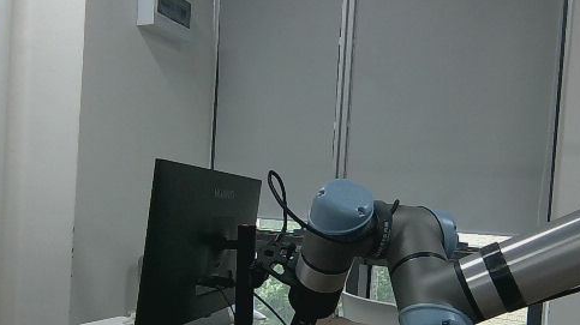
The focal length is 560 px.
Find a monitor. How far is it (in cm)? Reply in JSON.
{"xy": [201, 208], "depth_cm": 112.0}
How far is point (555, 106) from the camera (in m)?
2.310
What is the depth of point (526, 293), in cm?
59.0
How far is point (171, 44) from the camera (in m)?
2.692
